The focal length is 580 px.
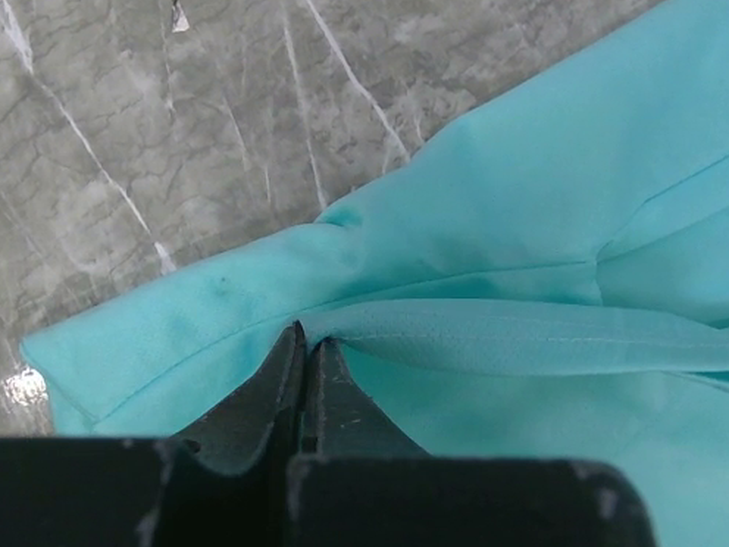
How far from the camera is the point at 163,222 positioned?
211 millimetres

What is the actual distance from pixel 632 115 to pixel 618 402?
109 millimetres

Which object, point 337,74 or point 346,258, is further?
point 337,74

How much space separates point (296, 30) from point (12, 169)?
0.118 metres

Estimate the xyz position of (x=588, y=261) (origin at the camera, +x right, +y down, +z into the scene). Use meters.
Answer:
(0.079, -0.004, 0.208)

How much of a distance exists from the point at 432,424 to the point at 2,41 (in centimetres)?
21.2

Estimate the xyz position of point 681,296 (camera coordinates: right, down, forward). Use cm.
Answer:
(12.1, 0.9, 22.4)

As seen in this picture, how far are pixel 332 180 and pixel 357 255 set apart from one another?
1.53 inches

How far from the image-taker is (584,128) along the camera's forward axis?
8.47 inches

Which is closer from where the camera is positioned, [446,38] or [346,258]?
[346,258]

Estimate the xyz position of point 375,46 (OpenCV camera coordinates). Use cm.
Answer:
(0.4, -8.7, 22.0)

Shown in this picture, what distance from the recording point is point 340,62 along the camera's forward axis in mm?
218

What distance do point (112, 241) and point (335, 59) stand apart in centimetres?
10.9

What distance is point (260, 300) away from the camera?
19.4 centimetres

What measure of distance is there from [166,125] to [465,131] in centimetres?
11.1

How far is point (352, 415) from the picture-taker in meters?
0.090

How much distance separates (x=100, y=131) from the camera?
0.209m

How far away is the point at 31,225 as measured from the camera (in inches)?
8.12

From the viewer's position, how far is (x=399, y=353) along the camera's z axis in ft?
0.551

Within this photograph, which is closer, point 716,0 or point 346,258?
point 346,258

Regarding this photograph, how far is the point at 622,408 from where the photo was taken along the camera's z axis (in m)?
0.222
